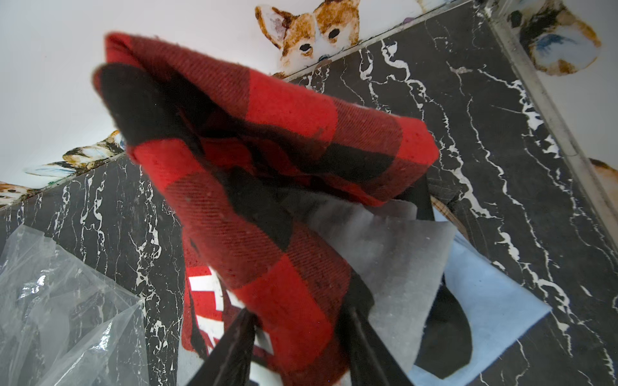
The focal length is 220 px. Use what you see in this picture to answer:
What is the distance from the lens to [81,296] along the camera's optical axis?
41.4 cm

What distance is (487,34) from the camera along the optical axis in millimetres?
283

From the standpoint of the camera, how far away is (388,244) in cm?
15.1

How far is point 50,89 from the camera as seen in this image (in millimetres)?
328

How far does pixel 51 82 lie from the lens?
319 millimetres

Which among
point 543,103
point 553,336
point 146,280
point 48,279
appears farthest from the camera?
point 48,279

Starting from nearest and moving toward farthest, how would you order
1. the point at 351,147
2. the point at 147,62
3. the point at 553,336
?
the point at 147,62
the point at 351,147
the point at 553,336

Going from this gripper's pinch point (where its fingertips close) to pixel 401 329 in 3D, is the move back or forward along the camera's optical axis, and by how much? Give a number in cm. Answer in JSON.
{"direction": "forward", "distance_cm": 2.8}

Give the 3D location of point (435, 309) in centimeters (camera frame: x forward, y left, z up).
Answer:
(13.9, -8.7, -6.8)

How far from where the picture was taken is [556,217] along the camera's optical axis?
0.227 metres

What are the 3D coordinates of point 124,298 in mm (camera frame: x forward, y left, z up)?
(378, 308, -167)

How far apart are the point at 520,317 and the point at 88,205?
68.5 cm

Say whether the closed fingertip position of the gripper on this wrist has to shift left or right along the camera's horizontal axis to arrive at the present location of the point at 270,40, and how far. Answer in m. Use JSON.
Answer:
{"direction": "left", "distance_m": 0.045}

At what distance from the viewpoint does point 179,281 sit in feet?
1.140

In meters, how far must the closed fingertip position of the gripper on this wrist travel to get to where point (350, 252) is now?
0.072

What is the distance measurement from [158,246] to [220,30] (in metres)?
0.336

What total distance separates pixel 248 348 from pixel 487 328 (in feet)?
0.602

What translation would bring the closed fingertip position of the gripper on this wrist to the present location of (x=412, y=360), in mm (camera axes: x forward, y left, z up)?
(28, -64, -37)

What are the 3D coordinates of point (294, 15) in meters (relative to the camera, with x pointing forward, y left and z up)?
(0.304, 0.007, 0.237)

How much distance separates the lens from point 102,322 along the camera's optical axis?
1.262 ft

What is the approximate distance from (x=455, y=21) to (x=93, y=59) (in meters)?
0.508

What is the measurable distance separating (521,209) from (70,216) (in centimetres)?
78.5

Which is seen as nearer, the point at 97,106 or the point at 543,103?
the point at 543,103

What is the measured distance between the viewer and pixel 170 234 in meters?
0.374

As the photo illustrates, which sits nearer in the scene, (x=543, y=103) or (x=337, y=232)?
(x=337, y=232)

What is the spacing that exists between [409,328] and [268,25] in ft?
1.206

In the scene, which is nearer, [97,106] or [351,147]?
[351,147]
